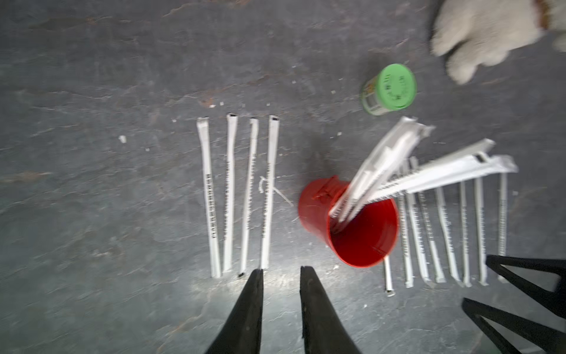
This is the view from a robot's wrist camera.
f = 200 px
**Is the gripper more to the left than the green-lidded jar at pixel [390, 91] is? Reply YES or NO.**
YES

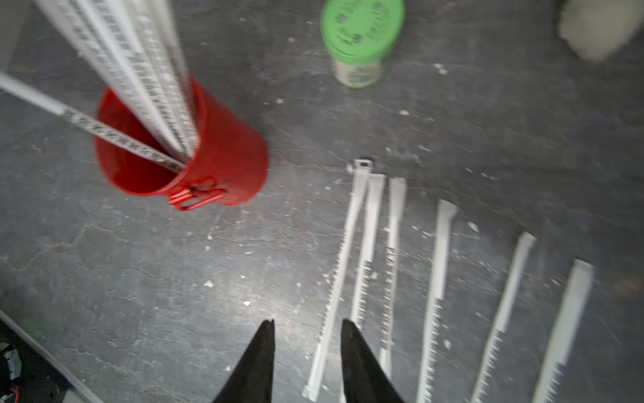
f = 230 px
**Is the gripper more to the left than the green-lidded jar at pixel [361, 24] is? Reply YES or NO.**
YES

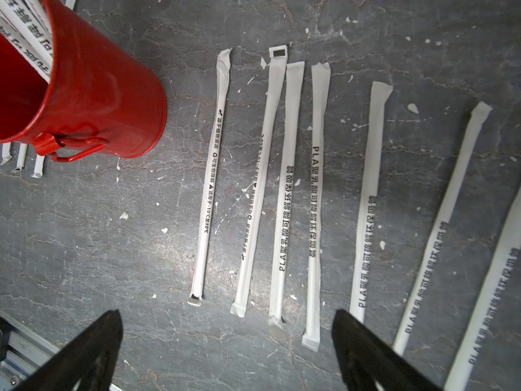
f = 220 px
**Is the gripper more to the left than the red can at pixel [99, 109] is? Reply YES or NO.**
NO

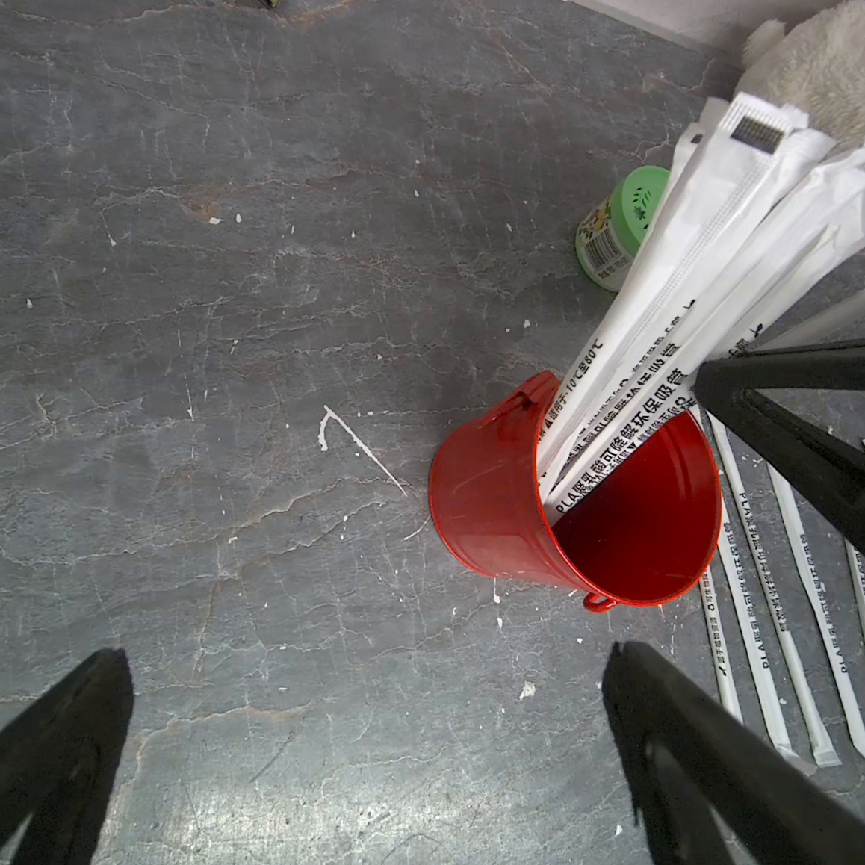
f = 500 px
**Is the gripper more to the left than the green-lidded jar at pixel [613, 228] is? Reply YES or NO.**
YES

